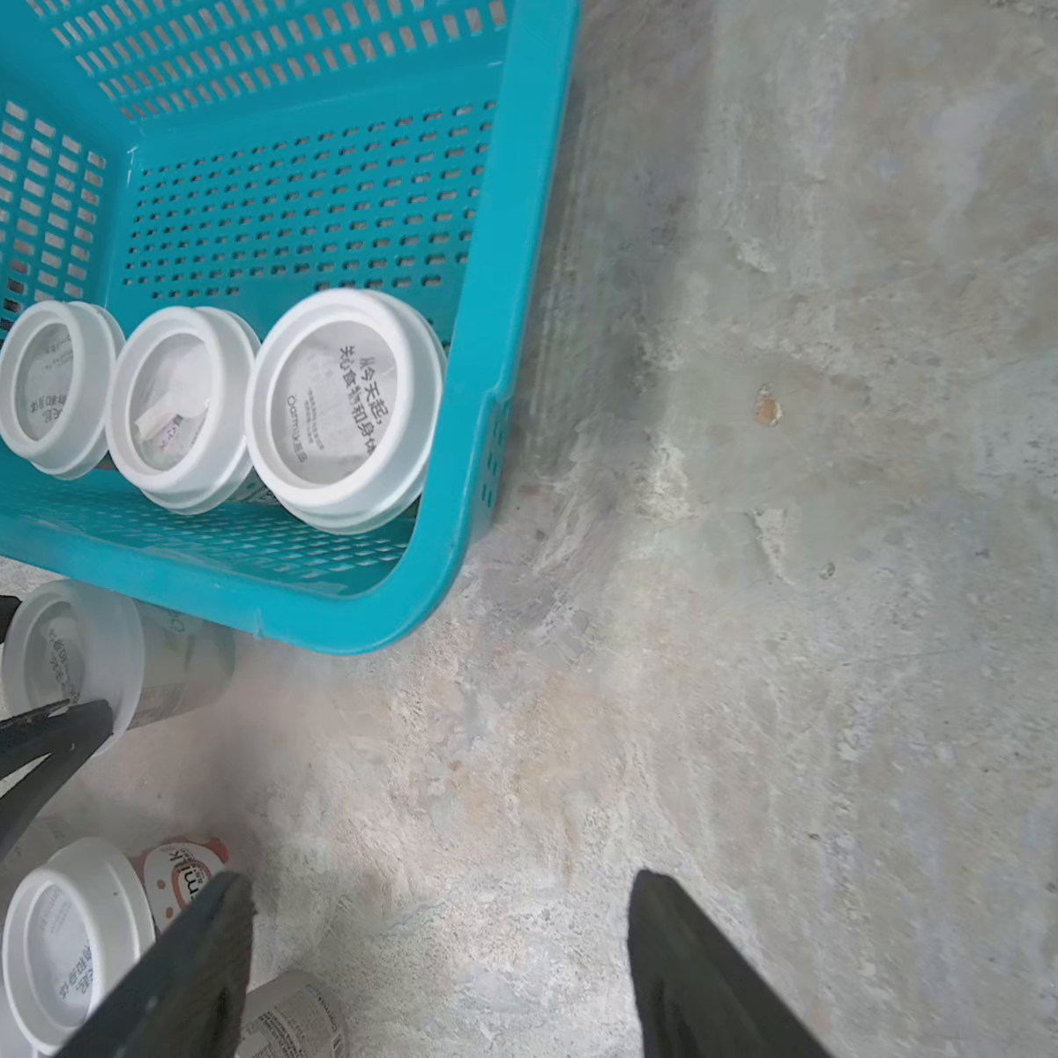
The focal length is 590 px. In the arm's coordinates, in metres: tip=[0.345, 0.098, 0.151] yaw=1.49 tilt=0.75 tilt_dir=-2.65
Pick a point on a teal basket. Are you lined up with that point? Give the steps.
Teal basket: pixel (138, 156)
Going straight down, the gripper lands at: (614, 760)
Error right in the image ≈ -0.271 m
Error up in the image ≈ 0.315 m
Image right, in the arm's axes = (cos(yaw), sin(yaw)) = (cos(1.49), sin(1.49)) = (0.081, 0.997)
Image up, in the arm's axes = (-sin(yaw), cos(yaw)) = (-0.997, 0.081)
Move = error right * image right + error up * image up = -0.271 * (0.081, 0.997) + 0.315 * (-0.997, 0.081) = (-0.336, -0.245) m
New position = tip + move = (0.345, 0.098) + (-0.336, -0.245) = (0.009, -0.147) m
Length of the move = sqrt((-0.336)^2 + (-0.245)^2) = 0.416 m
Lined up (within 0.02 m)? 0.416 >= 0.02, so no
